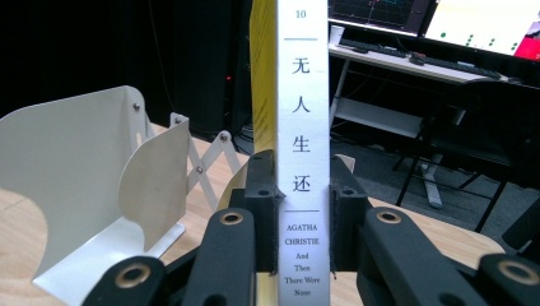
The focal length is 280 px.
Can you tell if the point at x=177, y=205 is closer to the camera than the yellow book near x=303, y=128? no
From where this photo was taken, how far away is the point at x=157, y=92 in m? 1.58
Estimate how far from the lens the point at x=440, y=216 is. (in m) 1.55
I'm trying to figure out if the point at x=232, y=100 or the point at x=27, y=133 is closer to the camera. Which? point at x=27, y=133
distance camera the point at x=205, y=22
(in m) 1.41
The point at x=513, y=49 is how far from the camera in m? 1.51
